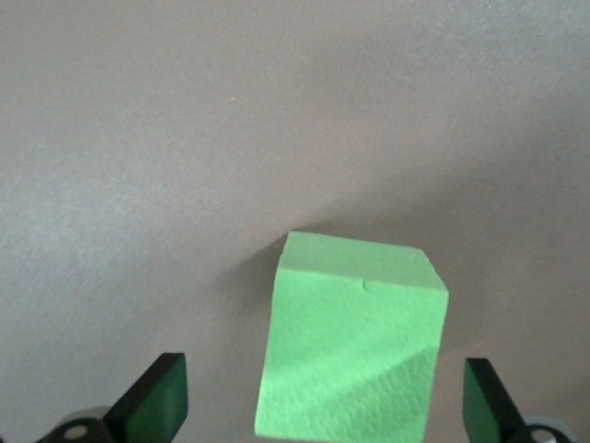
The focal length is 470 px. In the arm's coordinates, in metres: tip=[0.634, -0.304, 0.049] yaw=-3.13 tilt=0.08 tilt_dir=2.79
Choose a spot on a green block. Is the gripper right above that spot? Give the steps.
Green block: pixel (349, 337)
Going straight down, the gripper lands at: (325, 381)
Offset right in the image ≈ 0.008 m
Offset up in the image ≈ 0.023 m
Image right, in the arm's axes = (cos(yaw), sin(yaw)) = (cos(-3.13), sin(-3.13)) = (-1.000, -0.012)
Image up, in the arm's axes = (-sin(yaw), cos(yaw)) = (0.012, -1.000)
Move = offset right × image right + offset up × image up = 0.008 × (-1.000, -0.012) + 0.023 × (0.012, -1.000) = (-0.008, -0.023) m
New position = tip + move = (0.634, -0.304) + (-0.008, -0.023) = (0.626, -0.327) m
Distance to move = √((-0.008)² + (-0.023)²) = 0.024 m
Lined up (within 0.02 m)? 0.024 ≥ 0.02, so no
